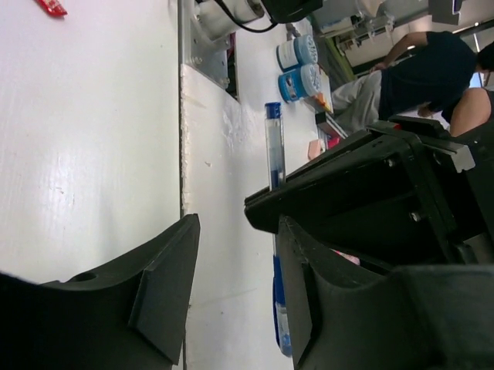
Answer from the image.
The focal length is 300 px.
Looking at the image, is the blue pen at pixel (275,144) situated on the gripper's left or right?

right

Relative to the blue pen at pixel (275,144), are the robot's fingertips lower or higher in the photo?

lower

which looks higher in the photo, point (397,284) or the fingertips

the fingertips

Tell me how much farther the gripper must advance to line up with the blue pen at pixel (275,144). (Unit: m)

about 0.030 meters

